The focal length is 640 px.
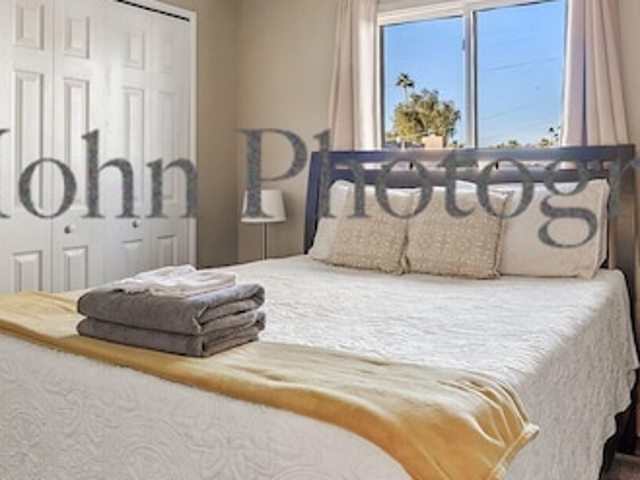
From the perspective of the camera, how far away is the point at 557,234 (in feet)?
9.38

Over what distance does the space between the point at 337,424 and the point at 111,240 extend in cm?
269

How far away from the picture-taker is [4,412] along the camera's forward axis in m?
1.63

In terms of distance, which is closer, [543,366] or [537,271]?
[543,366]

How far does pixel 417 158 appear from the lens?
357 centimetres

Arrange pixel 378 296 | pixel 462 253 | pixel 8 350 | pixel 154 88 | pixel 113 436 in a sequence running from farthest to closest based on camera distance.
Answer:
pixel 154 88 > pixel 462 253 > pixel 378 296 > pixel 8 350 > pixel 113 436

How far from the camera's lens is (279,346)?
1.61 m

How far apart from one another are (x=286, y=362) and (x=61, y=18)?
99.6 inches

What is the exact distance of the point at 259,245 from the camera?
4.36 m

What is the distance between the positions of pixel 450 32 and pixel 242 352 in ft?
9.01

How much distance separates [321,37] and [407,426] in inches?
129

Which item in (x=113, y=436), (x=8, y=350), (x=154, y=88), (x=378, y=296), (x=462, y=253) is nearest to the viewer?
(x=113, y=436)

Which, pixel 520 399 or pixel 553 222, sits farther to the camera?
pixel 553 222

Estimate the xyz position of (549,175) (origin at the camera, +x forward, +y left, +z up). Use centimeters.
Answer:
(316, -114, 32)

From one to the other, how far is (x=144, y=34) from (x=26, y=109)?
0.92m

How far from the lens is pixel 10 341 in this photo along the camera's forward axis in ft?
5.63

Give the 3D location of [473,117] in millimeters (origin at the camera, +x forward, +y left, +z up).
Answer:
(3577, -873, 702)

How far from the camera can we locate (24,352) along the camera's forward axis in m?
1.66

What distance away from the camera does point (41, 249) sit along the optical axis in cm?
318

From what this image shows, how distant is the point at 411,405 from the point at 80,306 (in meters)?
0.94

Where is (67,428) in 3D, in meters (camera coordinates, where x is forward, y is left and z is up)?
(1.50, 0.58, -0.43)

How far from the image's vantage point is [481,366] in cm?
149

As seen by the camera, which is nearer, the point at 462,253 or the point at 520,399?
the point at 520,399
